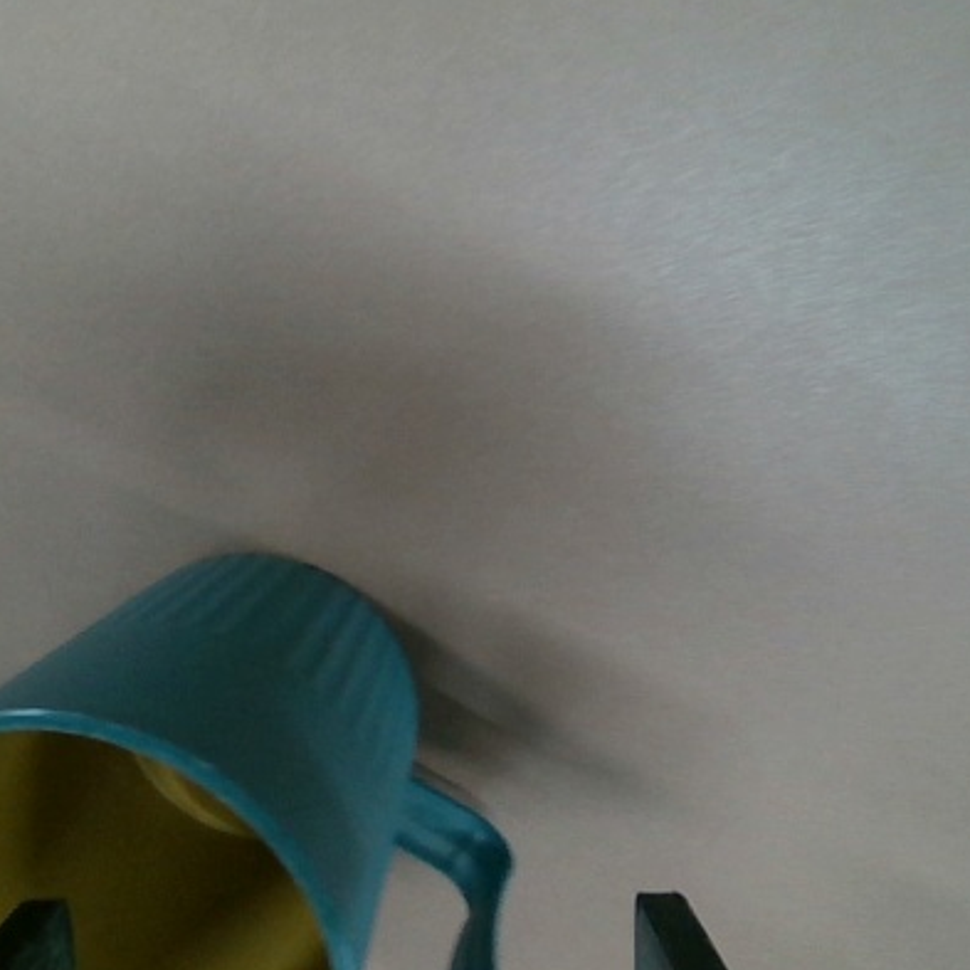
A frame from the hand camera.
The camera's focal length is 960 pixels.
Is the cup right of the gripper or left of it? Tell me briefly.
Left, no doubt.
Using the camera on my hand, how far up or down is the cup from where I point? Tell me briefly.
About 3 cm up.
